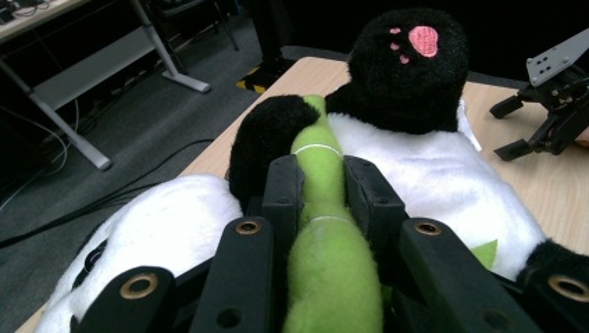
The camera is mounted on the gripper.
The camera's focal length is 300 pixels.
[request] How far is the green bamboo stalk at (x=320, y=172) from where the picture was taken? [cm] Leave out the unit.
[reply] 10.3
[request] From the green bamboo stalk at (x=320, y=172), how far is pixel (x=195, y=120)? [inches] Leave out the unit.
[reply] 70.8
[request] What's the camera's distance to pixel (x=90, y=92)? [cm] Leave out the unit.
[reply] 206.1
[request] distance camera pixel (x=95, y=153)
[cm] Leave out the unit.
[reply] 167.7
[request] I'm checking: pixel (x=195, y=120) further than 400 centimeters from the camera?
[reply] No.
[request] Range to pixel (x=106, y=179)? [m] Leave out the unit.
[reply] 1.574
